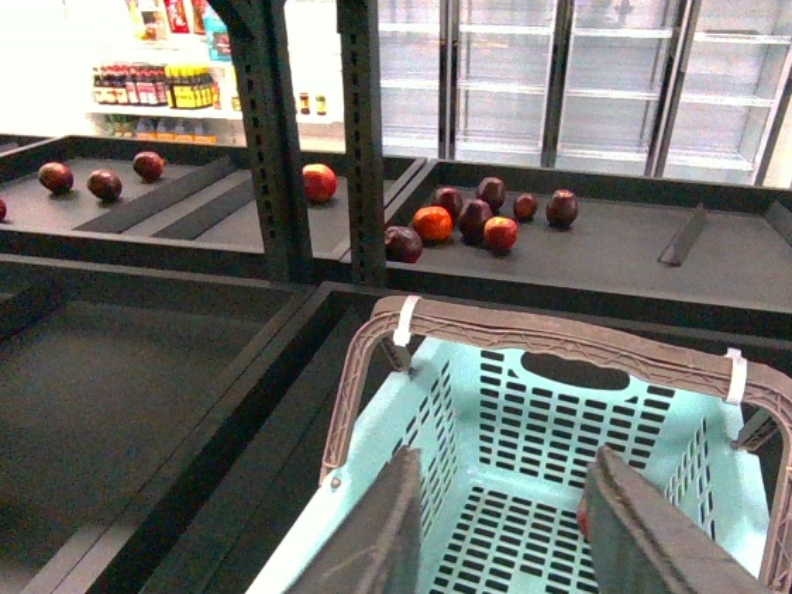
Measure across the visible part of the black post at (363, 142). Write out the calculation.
Real size ≈ 5.1 cm
Edges: (345, 143), (380, 142)
Size in pixels = sqrt((380 - 345)^2 + (143 - 142)^2) = 35 px
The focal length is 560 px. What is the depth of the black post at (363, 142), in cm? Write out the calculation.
Distance = focal length * real size / size in pixels = 560 * 5.1 / 35 = 81.6 cm
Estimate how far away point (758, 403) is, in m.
0.316
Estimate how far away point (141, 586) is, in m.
0.497
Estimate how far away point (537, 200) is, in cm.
155.5
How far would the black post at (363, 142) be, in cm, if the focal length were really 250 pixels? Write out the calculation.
Distance = focal length * real size / size in pixels = 250 * 5.1 / 35 = 36.4 cm
